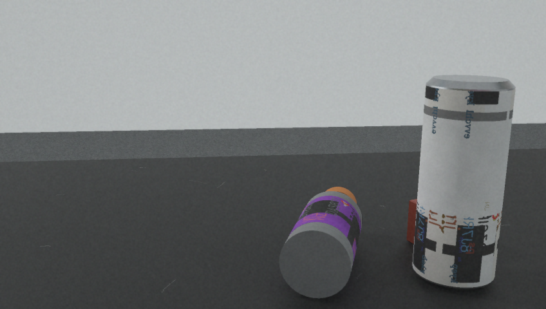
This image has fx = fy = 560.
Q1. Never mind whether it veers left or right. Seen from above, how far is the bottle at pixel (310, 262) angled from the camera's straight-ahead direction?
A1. roughly 13°

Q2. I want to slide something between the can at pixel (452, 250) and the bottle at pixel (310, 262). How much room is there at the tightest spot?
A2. roughly 37mm

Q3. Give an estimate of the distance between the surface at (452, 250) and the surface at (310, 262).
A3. roughly 90mm

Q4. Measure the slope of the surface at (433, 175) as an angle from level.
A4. roughly 90°

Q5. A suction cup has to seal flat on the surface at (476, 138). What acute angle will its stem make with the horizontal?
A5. roughly 0°

